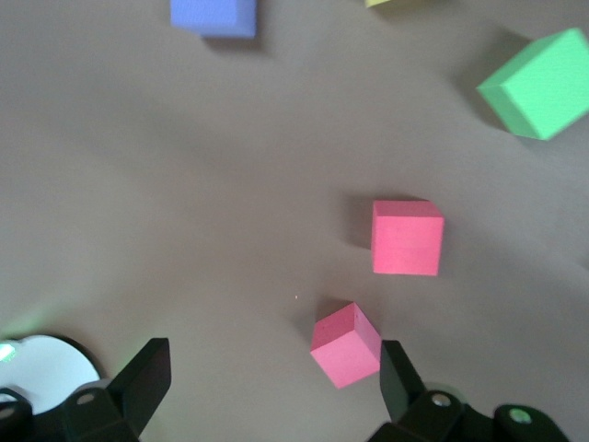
what is distance of pixel (36, 331) to the camera
[centimeters] Roughly is fine.
53 cm
what is distance of pixel (421, 103) to the camera
[centimeters] Roughly is fine.
36 cm
what is distance of pixel (366, 61) to the camera
[centimeters] Roughly is fine.
35 cm
what is distance of pixel (310, 130) to the camera
[centimeters] Roughly is fine.
38 cm
what is distance of pixel (487, 177) to the camera
[centimeters] Roughly is fine.
37 cm
what is distance of pixel (142, 387) to the camera
[centimeters] Roughly is fine.
12 cm
Depth to pixel (35, 65), please. [centimeters] Roughly is fine.
40 cm
